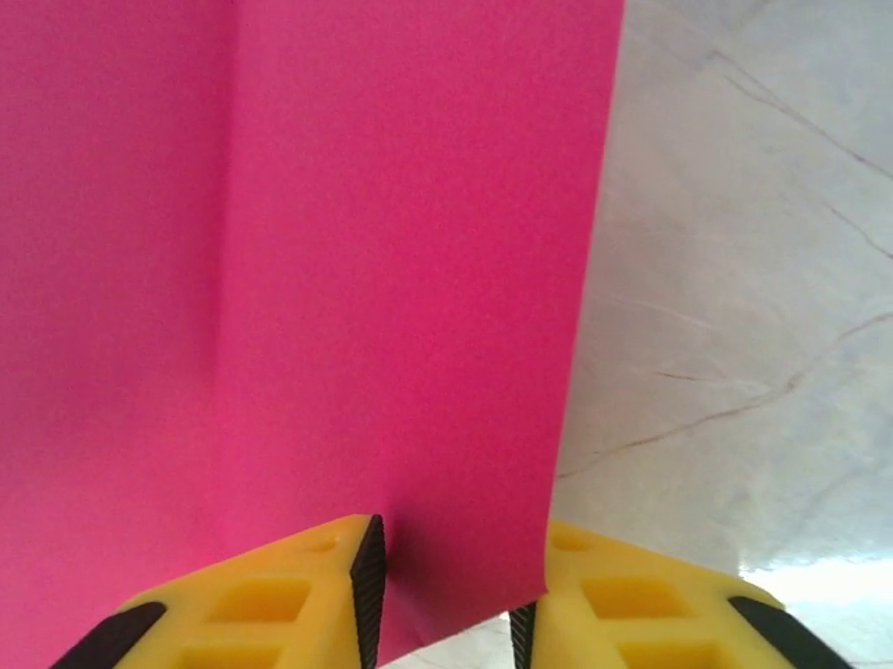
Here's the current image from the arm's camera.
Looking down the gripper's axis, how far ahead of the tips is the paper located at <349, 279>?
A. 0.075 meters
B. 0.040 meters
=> B
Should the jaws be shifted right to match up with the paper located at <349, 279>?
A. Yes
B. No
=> B
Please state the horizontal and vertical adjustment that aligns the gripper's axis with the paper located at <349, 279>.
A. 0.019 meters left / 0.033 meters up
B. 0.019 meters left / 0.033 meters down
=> A
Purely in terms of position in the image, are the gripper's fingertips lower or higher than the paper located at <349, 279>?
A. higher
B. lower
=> B
